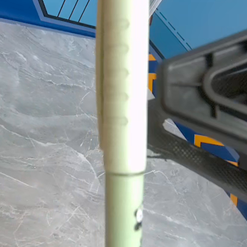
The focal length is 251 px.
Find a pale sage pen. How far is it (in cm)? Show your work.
Pixel: (122, 229)
Edges: (103, 154), (146, 154)
Apparent span = 146 - 103 = 43 px
Actual span ≈ 1.3 cm
Distance from the camera = focal length * actual span / apparent span = 251 * 1.3 / 43 = 7.6 cm
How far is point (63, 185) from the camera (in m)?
0.379
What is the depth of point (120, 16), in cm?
6.8
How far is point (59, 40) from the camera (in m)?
0.620
